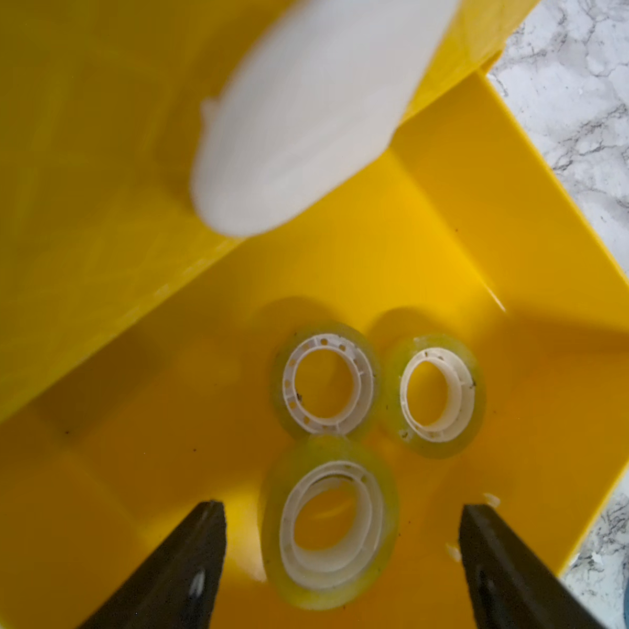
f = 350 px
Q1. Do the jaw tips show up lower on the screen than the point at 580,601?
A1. No.

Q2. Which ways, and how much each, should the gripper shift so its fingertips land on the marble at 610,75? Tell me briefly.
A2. 250 mm right, 132 mm up and 325 mm forward from the fingertips.

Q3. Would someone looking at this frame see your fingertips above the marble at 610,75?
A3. No.

